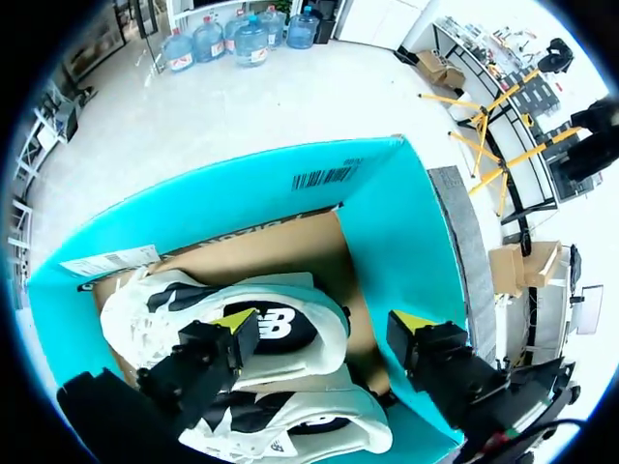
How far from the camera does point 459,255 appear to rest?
0.975 feet

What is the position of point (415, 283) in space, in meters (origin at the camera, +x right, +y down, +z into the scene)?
(0.067, 0.033, 0.135)

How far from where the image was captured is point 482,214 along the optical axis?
55.19 inches

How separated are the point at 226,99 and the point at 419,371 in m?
1.597

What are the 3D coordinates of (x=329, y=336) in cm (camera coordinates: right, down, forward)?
(0.3, 6.0, 11.2)

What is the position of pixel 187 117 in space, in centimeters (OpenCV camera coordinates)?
(-93.4, -82.2, 96.7)

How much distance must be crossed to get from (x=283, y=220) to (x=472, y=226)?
1.141 ft

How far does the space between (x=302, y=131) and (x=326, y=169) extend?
119.4 centimetres

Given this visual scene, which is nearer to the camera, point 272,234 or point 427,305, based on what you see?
point 427,305

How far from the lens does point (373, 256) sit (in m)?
0.186

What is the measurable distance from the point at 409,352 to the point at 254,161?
112 millimetres

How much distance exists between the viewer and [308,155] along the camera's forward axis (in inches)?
3.72

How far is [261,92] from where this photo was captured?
112.1 cm

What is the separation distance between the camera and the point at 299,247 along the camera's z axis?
0.751ft

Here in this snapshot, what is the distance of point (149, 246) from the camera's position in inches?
4.76

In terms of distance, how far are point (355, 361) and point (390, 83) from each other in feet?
6.938

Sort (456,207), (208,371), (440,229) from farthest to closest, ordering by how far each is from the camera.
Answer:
(456,207), (440,229), (208,371)

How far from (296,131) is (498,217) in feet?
6.596

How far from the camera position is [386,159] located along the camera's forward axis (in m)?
0.119

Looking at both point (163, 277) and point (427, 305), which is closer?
point (427, 305)

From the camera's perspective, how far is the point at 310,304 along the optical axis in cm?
12.5

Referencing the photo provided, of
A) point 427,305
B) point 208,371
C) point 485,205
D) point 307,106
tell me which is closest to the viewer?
point 208,371

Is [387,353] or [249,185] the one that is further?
[387,353]
